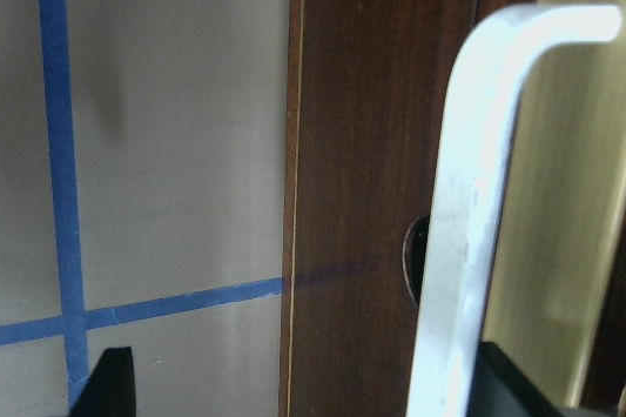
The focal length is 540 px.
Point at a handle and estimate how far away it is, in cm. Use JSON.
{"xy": [499, 53], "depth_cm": 10.6}
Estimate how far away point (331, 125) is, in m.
0.232
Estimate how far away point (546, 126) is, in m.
0.124
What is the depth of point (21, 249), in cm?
23.8
